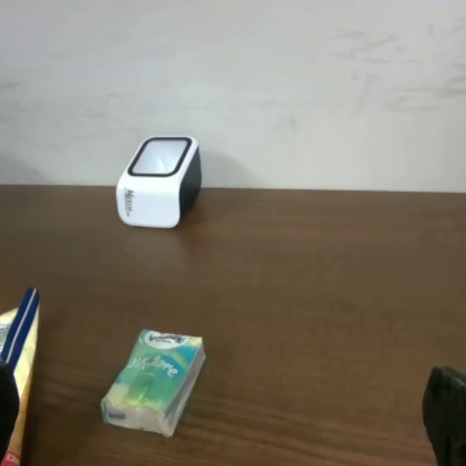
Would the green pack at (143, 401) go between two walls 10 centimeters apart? yes
